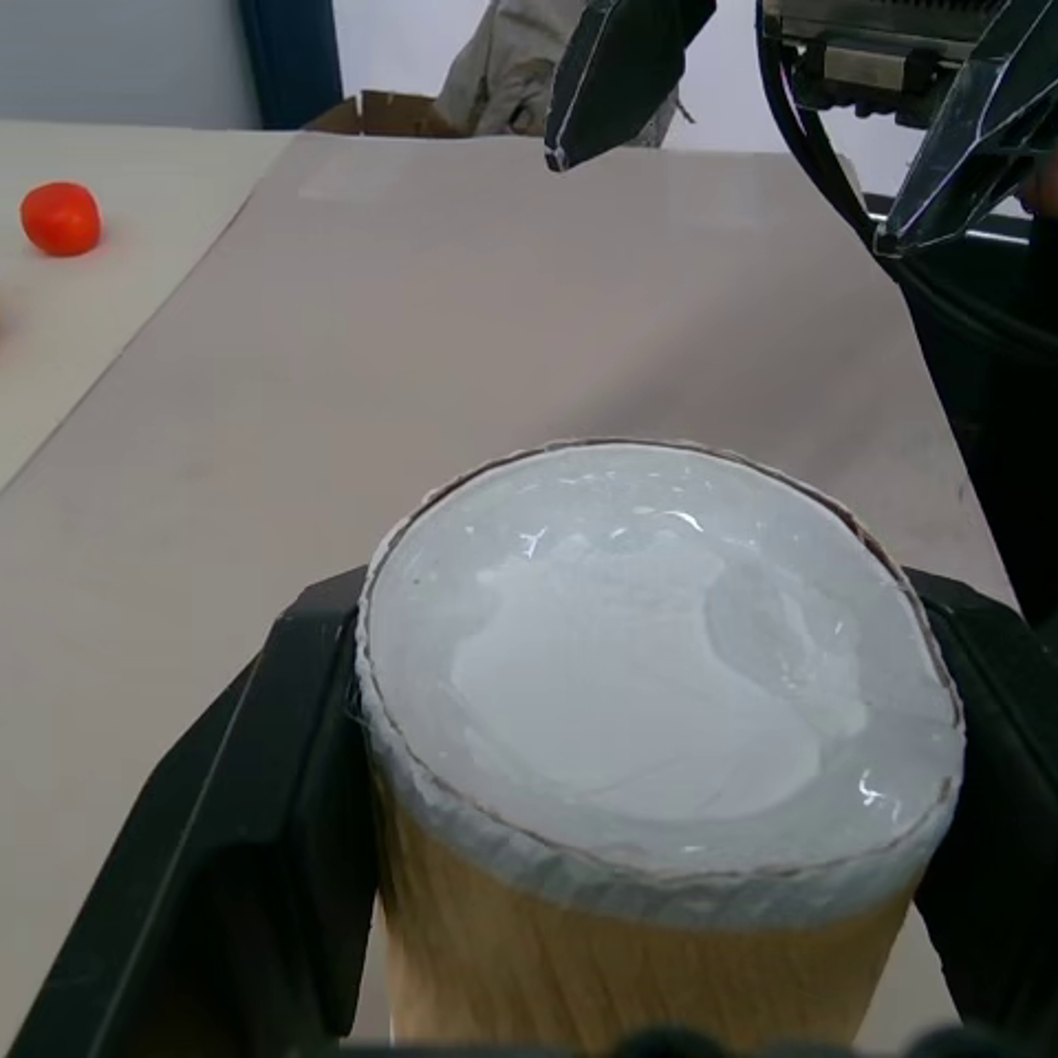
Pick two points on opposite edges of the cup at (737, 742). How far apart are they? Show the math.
Physical size ≈ 4.5 cm
Endpoints: (365, 748), (965, 739)
Size in pixels = √((965 − 365)² + (748 − 739)²) = 600 px
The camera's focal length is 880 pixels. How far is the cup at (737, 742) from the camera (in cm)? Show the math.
Depth = focal length × physical size / size in pixels = 880 × 4.5 / 600 = 6.6 cm
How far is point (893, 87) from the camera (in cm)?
17.4
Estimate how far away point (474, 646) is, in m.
0.070
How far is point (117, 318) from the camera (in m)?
0.452
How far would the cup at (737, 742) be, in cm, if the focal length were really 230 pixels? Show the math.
Depth = focal length × physical size / size in pixels = 230 × 4.5 / 600 = 1.7 cm
